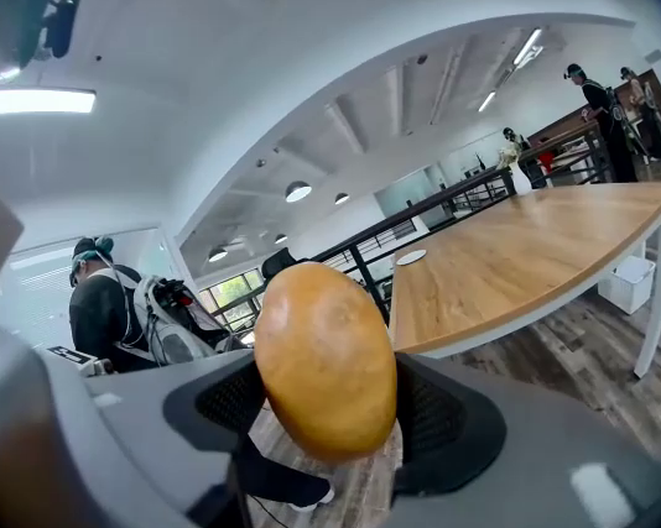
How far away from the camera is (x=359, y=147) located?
545.0cm

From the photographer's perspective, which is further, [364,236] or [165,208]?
[165,208]

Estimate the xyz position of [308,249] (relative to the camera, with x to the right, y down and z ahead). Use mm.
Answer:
(-848, -583, 7253)

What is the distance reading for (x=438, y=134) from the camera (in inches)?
190.74

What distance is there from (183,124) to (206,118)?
1.061 feet

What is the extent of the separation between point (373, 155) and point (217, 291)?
6975 mm

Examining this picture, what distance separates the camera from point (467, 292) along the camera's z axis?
39.5 cm

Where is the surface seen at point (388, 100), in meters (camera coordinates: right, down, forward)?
(1.435, -4.057, 3.637)

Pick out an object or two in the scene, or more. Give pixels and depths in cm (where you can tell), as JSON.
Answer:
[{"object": "food", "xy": [324, 362]}, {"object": "plate", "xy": [412, 259], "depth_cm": 85.5}]

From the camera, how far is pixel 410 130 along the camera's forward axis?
5021 millimetres

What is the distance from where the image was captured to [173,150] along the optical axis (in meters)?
1.660

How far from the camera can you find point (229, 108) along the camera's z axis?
1.410 metres

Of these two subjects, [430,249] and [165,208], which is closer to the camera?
[430,249]

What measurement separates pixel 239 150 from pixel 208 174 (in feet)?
1.689

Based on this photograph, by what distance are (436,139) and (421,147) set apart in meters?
0.591

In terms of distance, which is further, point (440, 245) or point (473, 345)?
point (440, 245)

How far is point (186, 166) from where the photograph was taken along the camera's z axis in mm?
1759

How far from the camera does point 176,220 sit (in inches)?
81.67
